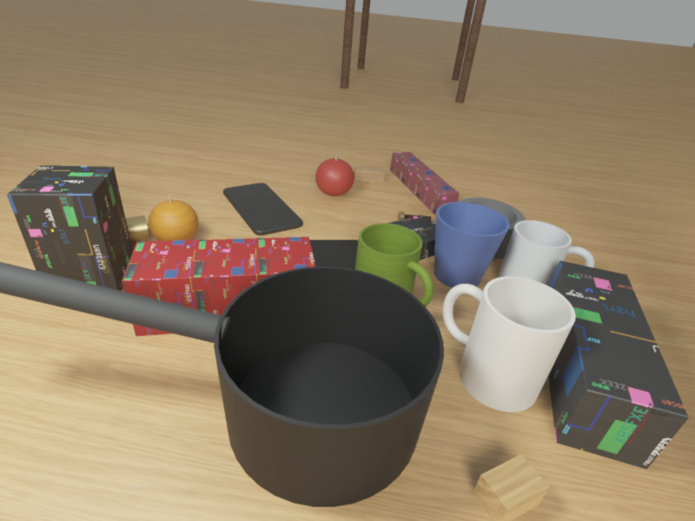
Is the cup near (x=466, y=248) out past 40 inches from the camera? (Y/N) N.
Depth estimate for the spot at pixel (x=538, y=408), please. 15.8 inches.
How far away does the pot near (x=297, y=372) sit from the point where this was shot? 16.1 inches.
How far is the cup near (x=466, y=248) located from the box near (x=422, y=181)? 10.4 inches.
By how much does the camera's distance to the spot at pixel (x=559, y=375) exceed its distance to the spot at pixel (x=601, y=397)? 2.7 inches.
